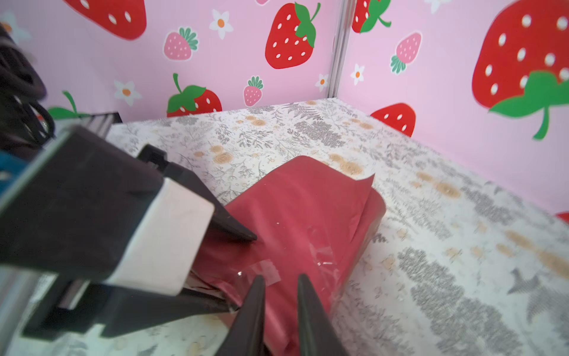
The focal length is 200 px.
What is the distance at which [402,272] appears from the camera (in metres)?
0.244

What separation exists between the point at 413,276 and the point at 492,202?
0.244 meters

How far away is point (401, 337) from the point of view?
19.4 cm

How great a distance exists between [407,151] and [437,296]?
32.7cm

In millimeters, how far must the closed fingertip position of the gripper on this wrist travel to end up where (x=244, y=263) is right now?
75

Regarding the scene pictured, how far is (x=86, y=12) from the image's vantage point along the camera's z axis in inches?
17.41

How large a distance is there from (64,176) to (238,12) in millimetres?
661

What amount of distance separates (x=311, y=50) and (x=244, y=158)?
495mm

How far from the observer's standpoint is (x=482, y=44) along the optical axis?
1.309 ft

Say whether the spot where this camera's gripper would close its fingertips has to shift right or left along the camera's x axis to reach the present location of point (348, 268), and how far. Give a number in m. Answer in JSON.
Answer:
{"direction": "right", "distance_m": 0.058}

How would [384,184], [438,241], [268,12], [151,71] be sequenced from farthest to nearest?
1. [268,12]
2. [151,71]
3. [384,184]
4. [438,241]

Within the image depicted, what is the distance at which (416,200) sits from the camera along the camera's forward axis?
0.345m

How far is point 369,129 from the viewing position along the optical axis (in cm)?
55.3

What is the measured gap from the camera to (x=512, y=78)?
14.57 inches

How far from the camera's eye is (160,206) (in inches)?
2.37

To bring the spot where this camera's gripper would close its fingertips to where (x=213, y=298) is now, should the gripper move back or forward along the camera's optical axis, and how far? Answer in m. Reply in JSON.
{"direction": "forward", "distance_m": 0.046}

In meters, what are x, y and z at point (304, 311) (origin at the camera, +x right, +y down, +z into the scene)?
(0.009, 0.047, 0.072)

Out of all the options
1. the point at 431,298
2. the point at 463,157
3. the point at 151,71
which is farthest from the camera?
the point at 151,71

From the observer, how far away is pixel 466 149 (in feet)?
1.477

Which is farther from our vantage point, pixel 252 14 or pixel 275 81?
pixel 275 81

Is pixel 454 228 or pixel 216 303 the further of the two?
pixel 454 228

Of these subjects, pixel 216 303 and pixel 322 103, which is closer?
pixel 216 303

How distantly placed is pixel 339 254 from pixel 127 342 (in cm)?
20.6

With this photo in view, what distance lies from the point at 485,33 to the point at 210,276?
2.008 feet

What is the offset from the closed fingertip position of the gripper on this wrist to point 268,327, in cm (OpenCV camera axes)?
(-0.7, 4.1, 3.1)

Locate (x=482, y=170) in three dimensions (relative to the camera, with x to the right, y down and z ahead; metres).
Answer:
(0.429, -0.004, 0.425)

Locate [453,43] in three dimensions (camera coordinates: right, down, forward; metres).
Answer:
(0.382, -0.268, 0.440)
